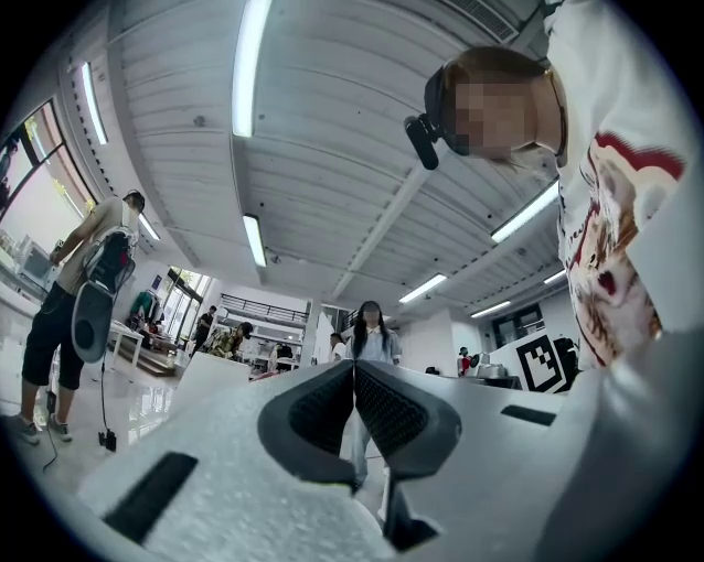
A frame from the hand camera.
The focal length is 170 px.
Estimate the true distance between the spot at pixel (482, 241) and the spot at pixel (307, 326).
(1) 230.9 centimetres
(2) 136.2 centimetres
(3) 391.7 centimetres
3
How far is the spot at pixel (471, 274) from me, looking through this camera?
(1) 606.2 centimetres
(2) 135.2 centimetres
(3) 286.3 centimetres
3
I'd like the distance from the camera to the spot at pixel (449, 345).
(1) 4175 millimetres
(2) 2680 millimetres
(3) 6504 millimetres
1
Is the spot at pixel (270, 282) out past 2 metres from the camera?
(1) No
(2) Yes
2
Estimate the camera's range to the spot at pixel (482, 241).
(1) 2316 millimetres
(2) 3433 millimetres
1
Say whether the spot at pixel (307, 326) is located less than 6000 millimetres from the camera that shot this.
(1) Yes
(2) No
1
